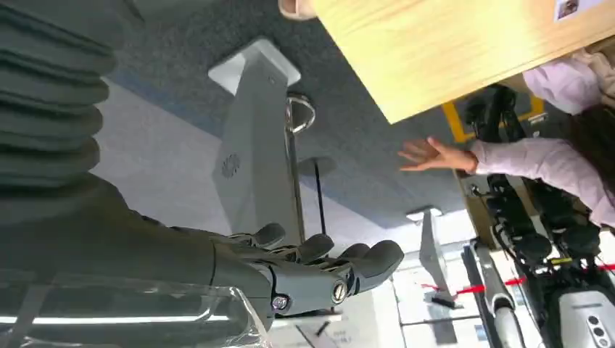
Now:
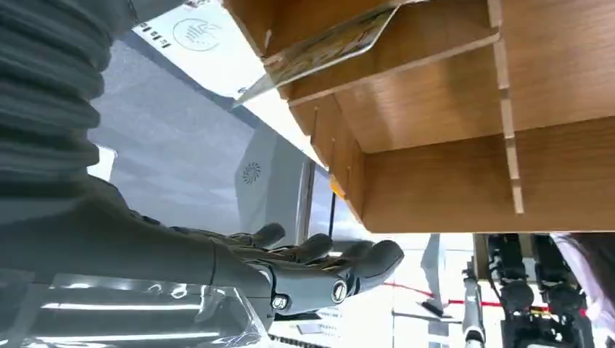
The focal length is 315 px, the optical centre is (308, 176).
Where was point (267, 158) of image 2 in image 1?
[246, 145]
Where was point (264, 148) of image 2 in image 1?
[240, 137]
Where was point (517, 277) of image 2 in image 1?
[526, 233]
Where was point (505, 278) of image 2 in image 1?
[516, 237]
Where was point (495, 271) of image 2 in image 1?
[503, 232]
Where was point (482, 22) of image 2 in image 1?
out of view
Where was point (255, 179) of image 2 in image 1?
[234, 173]
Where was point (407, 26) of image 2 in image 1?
out of view
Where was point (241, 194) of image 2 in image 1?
[224, 191]
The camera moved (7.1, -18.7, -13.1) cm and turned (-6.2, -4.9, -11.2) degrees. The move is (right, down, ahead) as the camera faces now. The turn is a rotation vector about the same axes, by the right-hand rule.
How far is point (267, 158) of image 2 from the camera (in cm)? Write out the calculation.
In image 1: (246, 145)
Lens distortion: small
Corrected for the turn = (246, 145) rotated by (6.2, 4.9, 11.2) degrees = (283, 102)
Parallax in y = 102 - 158 = -56 px
Pixels from centre = 102 - 176 = -74 px
Depth = (focal length * move down - pixels from centre * move ahead) / parallax = (315 * (-18.7) - (-74) * (-13.1)) / (-56) = (-5890.5 - 969.4) / (-56) = -6859.9 / (-56) = 122.5 cm
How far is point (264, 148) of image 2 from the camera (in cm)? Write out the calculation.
In image 1: (240, 137)
Lens distortion: small
Corrected for the turn = (240, 137) rotated by (6.2, 4.9, 11.2) degrees = (279, 93)
Parallax in y = 93 - 148 = -55 px
Pixels from centre = 93 - 176 = -83 px
Depth = (focal length * move down - pixels from centre * move ahead) / parallax = (315 * (-18.7) - (-83) * (-13.1)) / (-55) = (-5890.5 - 1087.3) / (-55) = -6977.8 / (-55) = 126.9 cm
